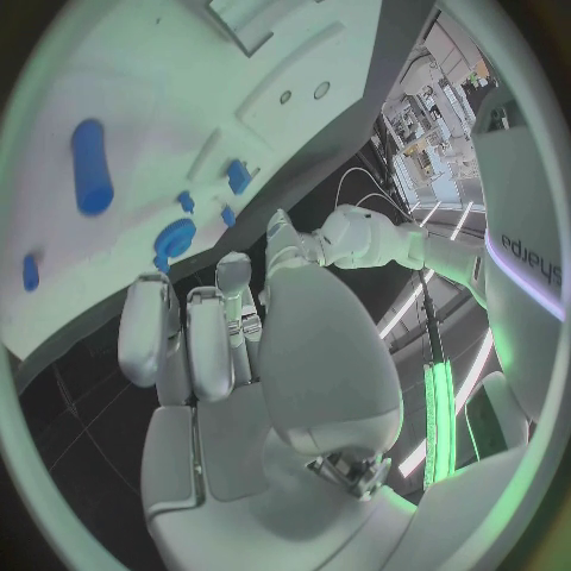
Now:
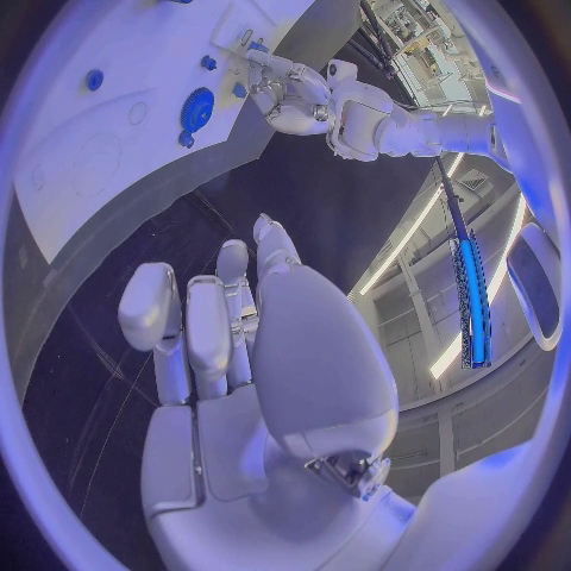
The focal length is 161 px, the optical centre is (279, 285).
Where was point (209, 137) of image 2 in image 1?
[191, 253]
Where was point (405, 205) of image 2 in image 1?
[385, 307]
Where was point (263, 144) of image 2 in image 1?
[254, 238]
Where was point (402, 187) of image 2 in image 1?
[385, 290]
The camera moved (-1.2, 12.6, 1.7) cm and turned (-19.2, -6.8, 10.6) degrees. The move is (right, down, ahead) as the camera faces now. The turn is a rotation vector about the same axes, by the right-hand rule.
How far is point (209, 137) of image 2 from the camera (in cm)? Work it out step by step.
In image 1: (191, 253)
Lens distortion: too large to triangulate
Depth by eye: about 25.9 cm
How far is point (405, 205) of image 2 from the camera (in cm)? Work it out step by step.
In image 1: (385, 307)
Lens distortion: too large to triangulate
Depth by eye: about 107.9 cm
